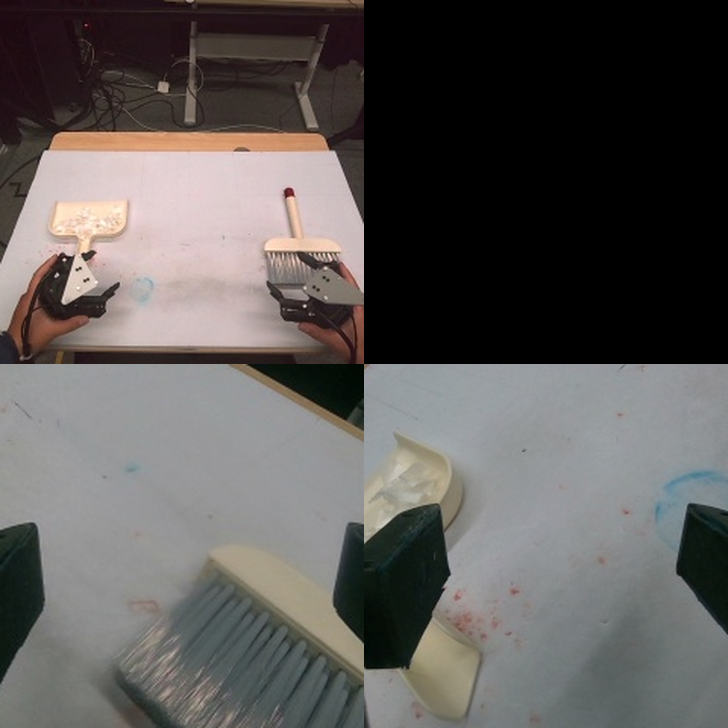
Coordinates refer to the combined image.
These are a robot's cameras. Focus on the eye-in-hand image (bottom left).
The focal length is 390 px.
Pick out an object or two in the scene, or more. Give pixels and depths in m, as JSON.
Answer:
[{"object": "bristles", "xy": [263, 669], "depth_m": 0.164}]

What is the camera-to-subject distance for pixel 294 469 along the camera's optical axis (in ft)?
1.060

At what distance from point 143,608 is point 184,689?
0.043 metres

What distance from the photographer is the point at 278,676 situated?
6.41 inches

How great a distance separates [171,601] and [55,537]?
6.5 cm

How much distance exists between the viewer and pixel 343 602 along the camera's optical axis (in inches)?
3.82

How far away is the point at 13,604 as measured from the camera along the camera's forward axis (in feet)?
0.265

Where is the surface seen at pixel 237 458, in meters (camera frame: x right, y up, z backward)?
(0.042, 0.068, -0.305)

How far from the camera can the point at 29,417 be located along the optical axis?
251mm

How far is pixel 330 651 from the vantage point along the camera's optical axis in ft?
0.555

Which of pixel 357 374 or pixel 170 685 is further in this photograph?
pixel 357 374

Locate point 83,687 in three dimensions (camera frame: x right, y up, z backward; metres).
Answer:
(-0.037, -0.053, -0.145)

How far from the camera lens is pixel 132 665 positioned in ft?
0.489

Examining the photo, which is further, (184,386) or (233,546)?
(184,386)

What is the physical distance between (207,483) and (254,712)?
156 mm

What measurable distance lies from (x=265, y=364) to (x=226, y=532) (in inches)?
71.50

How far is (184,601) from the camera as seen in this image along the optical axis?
0.177 m

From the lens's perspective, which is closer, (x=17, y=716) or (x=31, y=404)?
(x=17, y=716)
